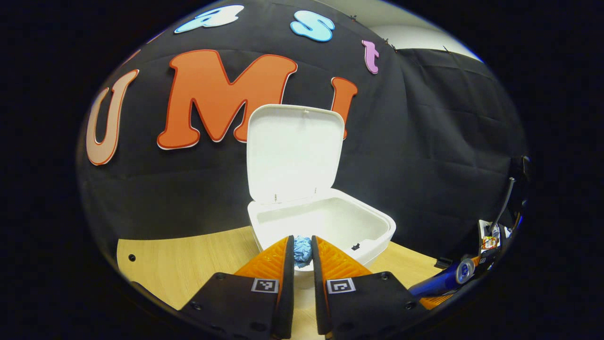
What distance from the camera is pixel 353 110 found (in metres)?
0.581

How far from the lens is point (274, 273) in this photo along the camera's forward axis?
0.252 feet

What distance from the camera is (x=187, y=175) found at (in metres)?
0.326

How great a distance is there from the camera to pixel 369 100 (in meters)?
0.622

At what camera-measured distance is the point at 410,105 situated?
2.031ft

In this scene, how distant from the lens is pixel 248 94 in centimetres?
33.3

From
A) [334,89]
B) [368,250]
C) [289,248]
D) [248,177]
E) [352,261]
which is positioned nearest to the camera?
[352,261]

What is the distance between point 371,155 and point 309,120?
0.597 metres

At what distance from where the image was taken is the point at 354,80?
52.3 cm

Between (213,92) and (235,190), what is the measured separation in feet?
1.111

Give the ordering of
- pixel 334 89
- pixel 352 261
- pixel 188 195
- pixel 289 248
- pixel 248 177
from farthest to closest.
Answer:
pixel 334 89 > pixel 188 195 > pixel 248 177 > pixel 289 248 > pixel 352 261

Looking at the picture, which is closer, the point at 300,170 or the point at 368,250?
the point at 368,250

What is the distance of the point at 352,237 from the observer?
28.0 centimetres

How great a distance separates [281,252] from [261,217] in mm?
161

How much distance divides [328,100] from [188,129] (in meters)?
0.470

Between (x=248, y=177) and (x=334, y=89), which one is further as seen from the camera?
(x=334, y=89)

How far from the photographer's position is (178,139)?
0.888ft

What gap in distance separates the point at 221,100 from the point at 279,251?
1.269ft

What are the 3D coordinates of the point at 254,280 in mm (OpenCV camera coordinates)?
(-27, 68, 61)

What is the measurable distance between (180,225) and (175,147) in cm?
29.7

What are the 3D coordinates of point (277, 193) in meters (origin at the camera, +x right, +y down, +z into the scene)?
(-0.048, 0.043, 0.283)

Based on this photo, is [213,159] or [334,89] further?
[334,89]

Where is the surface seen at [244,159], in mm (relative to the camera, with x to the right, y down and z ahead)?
(-170, -46, 423)
